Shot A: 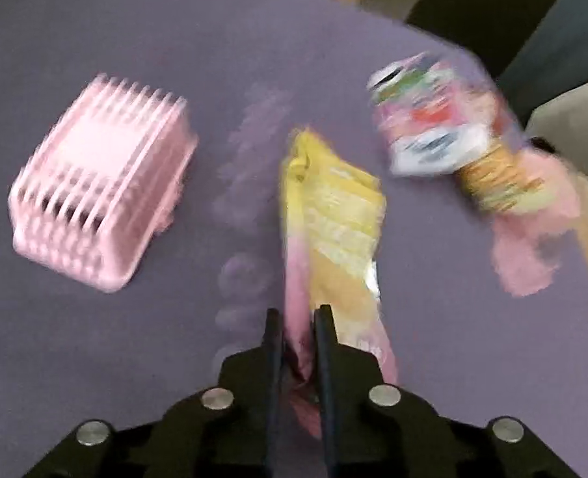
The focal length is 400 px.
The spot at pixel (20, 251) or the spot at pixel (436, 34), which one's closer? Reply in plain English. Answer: The spot at pixel (20, 251) sits closer.
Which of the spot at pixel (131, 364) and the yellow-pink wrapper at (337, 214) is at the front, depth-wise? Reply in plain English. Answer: It looks like the spot at pixel (131, 364) is nearer.
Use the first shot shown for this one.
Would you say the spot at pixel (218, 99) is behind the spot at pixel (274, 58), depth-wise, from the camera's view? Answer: nope
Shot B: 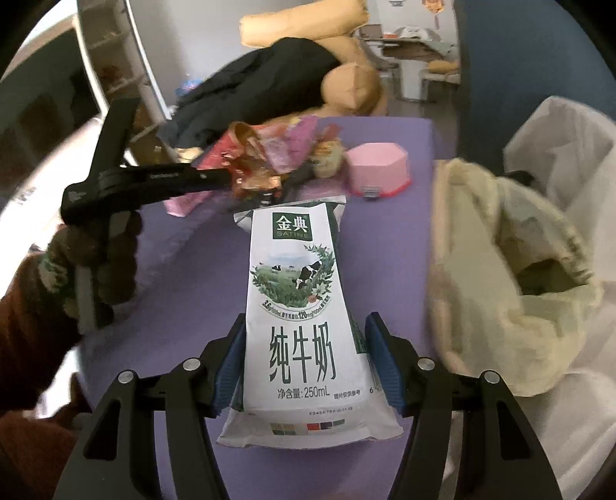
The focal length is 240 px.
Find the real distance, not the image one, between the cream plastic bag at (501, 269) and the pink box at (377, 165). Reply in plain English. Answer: roughly 13.9 centimeters
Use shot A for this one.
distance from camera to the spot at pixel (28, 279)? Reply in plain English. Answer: The depth is 13.3 centimeters.
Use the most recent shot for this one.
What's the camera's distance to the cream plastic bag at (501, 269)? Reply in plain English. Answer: Its depth is about 14.1 centimeters.
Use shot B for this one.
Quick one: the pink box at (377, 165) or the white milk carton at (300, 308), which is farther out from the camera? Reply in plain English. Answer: The pink box lies farther out.
